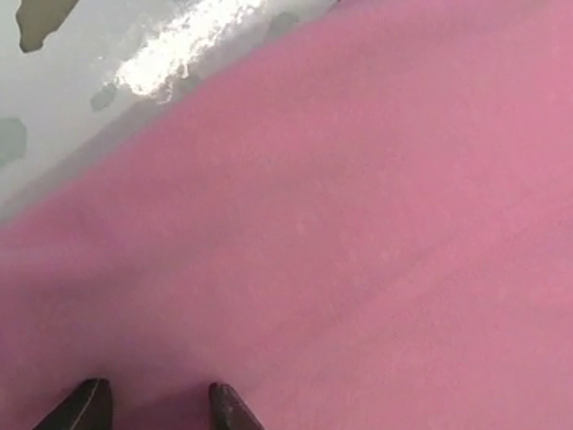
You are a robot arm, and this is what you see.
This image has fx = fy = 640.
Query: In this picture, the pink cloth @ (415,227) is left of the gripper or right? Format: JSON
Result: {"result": "right"}
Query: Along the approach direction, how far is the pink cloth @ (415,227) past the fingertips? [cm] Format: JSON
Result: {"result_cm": 3.0}
